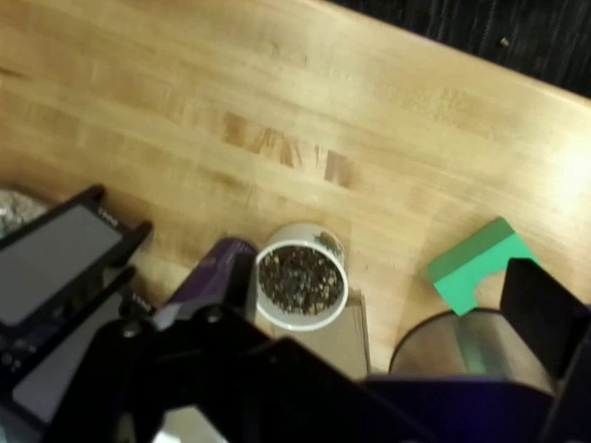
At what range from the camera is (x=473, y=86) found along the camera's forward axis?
34.8 centimetres

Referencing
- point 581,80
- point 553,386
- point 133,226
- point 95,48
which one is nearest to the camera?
point 553,386

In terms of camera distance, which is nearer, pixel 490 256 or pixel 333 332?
pixel 490 256

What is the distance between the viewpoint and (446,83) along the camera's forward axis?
35.1 cm

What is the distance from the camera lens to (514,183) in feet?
1.198

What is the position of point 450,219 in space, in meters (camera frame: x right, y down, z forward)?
(0.131, -0.001, 0.382)

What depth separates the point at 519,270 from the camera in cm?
14.8

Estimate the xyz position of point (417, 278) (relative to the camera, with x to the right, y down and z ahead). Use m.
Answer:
(0.109, 0.051, 0.403)

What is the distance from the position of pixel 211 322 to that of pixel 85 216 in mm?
328

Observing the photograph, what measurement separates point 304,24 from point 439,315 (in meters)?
0.277

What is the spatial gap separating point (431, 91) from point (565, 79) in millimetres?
1091

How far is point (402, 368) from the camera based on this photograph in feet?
1.308

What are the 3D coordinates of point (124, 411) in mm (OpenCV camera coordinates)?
(-31, 35, 83)

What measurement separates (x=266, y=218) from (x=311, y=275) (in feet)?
0.233

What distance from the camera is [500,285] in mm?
393

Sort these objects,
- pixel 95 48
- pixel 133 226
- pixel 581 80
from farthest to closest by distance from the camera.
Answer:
pixel 581 80 → pixel 133 226 → pixel 95 48

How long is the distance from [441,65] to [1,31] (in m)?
0.382

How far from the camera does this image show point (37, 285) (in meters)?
0.317

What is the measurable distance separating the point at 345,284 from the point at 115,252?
7.58 inches

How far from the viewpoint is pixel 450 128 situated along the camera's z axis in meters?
0.360

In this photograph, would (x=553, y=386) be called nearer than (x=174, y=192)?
Yes

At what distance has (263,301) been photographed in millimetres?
389
